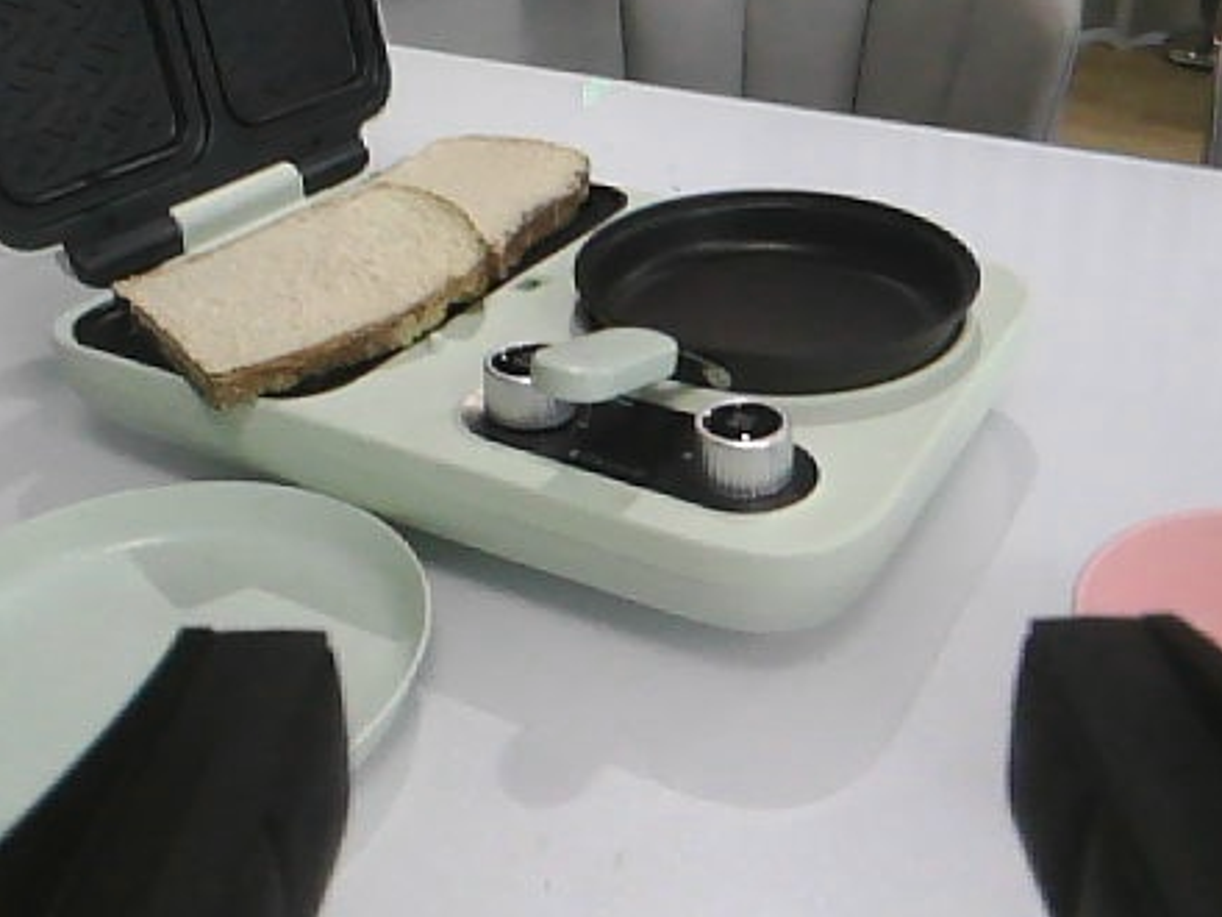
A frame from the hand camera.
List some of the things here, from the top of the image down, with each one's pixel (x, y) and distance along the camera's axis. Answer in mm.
1. bread slice: [517, 193], 638 mm
2. bread slice: [351, 279], 549 mm
3. black frying pan: [784, 293], 588 mm

